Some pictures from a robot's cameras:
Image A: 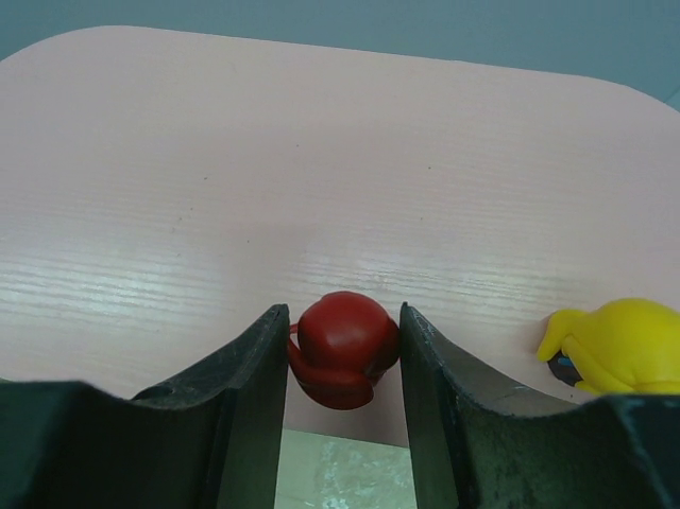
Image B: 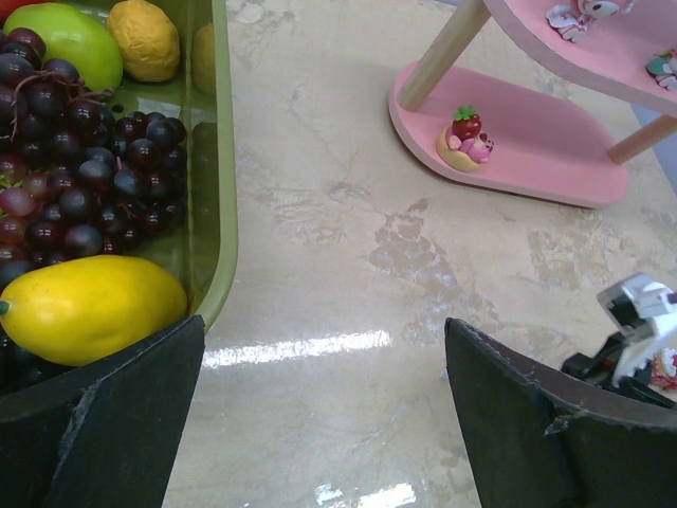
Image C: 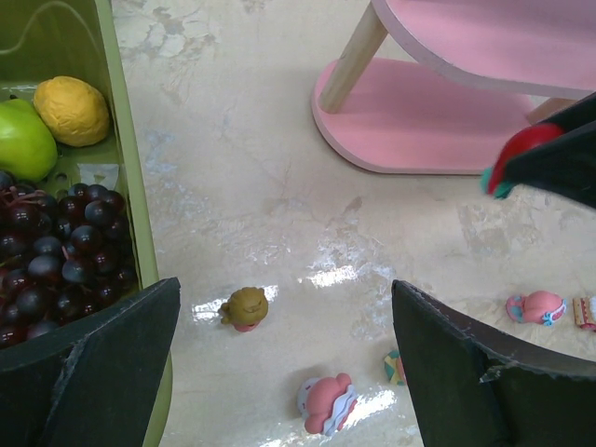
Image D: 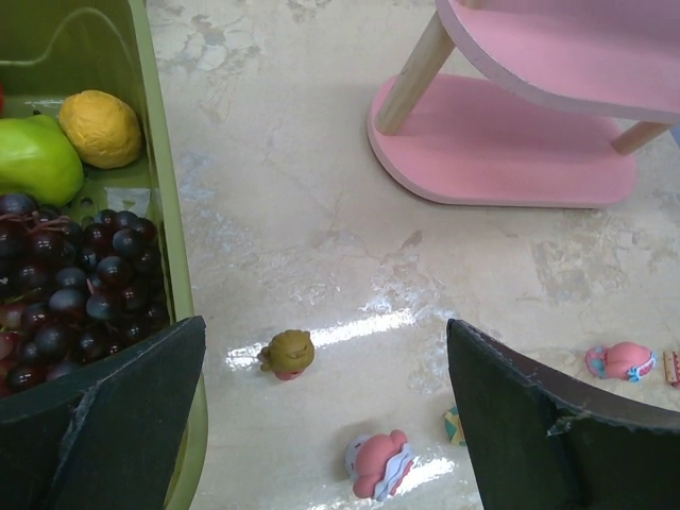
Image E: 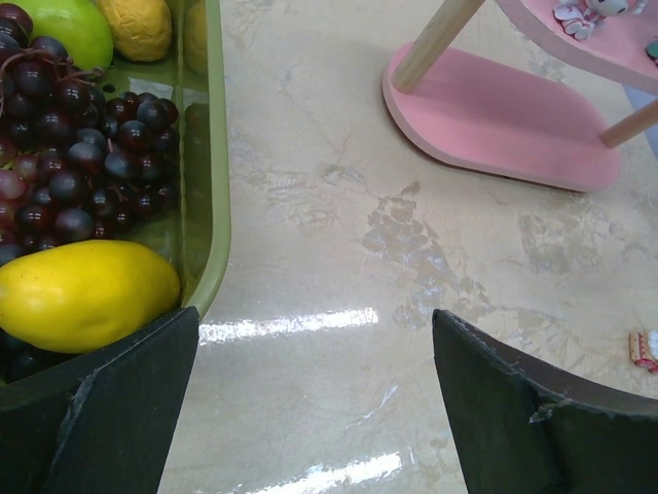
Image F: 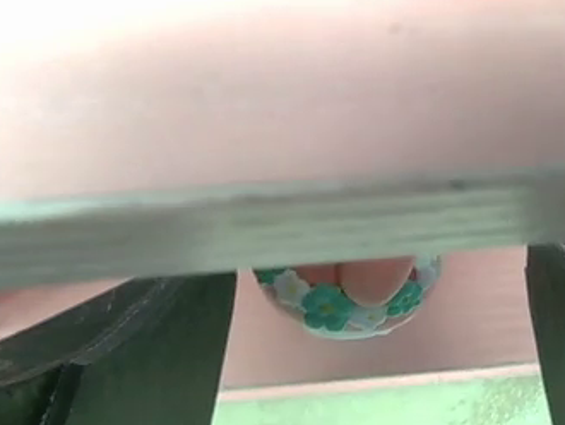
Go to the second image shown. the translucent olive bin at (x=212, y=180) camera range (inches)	8.9
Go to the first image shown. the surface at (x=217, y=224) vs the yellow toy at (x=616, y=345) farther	surface at (x=217, y=224)
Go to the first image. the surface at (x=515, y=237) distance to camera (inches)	7.3
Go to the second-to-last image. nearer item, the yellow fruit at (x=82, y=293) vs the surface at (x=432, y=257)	yellow fruit at (x=82, y=293)
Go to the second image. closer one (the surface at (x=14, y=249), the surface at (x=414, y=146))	surface at (x=14, y=249)
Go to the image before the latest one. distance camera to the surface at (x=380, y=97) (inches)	19.3
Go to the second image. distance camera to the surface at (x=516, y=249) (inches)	19.9
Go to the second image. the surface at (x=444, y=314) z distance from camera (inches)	16.9
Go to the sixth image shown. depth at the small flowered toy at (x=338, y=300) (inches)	5.5
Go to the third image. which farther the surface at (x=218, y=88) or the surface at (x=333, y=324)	surface at (x=218, y=88)
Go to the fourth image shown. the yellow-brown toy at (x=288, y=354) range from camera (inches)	12.8
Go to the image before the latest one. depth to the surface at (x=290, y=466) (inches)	12.4
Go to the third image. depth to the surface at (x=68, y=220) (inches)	11.4
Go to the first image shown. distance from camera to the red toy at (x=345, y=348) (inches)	5.0
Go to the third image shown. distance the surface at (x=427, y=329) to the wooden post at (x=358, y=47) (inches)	13.2
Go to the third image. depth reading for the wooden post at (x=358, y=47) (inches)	14.3
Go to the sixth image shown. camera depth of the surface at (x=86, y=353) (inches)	3.4
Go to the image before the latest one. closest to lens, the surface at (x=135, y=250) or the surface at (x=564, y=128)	surface at (x=135, y=250)
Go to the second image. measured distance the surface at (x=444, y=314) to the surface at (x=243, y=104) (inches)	12.0
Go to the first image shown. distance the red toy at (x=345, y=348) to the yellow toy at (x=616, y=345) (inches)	3.3
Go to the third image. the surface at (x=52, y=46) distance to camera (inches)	12.6
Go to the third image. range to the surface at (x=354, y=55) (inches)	14.7
